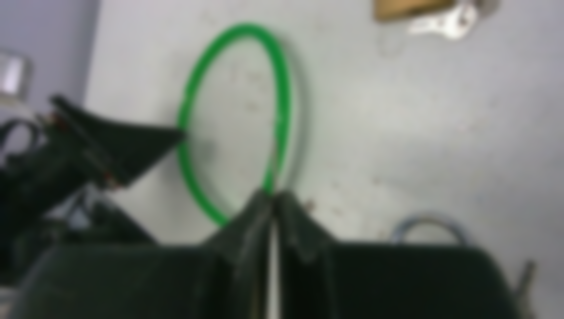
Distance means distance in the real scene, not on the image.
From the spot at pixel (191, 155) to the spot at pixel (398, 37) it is 27.6 centimetres.
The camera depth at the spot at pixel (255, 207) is 11.4 centimetres.
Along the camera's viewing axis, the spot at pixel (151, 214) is 43.5 centimetres out.
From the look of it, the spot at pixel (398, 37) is 23.2 centimetres from the camera.
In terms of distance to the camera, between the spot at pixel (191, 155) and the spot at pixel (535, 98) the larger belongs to the spot at pixel (191, 155).
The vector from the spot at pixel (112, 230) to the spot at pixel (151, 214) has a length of 9.0 centimetres.
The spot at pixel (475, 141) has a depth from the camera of 19.8 centimetres.
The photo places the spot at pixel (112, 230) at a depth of 46.6 centimetres.
